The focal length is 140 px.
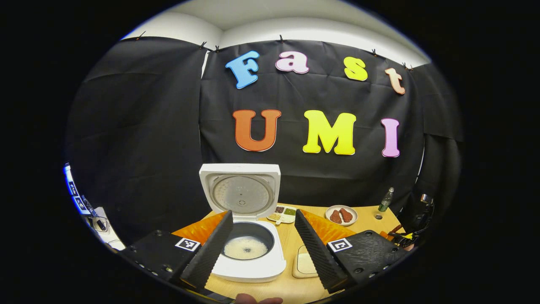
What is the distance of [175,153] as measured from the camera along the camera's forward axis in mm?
697

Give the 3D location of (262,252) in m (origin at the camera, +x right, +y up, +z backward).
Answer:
(-0.025, -0.389, -0.345)

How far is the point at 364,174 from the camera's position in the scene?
2.309 feet

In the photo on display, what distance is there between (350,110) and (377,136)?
264mm

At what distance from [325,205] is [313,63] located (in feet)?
3.557

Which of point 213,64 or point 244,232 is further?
point 213,64

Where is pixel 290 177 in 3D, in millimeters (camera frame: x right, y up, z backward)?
(126, -167, -808)

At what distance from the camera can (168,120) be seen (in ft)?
2.043

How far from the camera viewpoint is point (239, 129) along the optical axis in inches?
33.47

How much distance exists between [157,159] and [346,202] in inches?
48.92

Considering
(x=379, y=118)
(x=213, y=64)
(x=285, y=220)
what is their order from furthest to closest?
1. (x=213, y=64)
2. (x=379, y=118)
3. (x=285, y=220)

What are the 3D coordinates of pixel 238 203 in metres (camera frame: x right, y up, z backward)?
(-0.104, -0.187, -0.409)

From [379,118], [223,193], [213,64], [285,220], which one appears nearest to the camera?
[223,193]

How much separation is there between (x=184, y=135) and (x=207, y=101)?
1.059 feet

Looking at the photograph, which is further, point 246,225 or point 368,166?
point 368,166

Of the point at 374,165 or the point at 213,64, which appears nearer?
the point at 374,165

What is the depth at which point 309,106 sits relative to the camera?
0.741 m

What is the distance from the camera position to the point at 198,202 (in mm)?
860

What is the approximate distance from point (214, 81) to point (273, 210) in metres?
1.001

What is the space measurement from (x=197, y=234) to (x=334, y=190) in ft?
2.826

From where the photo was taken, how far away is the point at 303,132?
77.9 centimetres

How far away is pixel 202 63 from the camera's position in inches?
28.95

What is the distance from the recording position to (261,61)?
0.740m
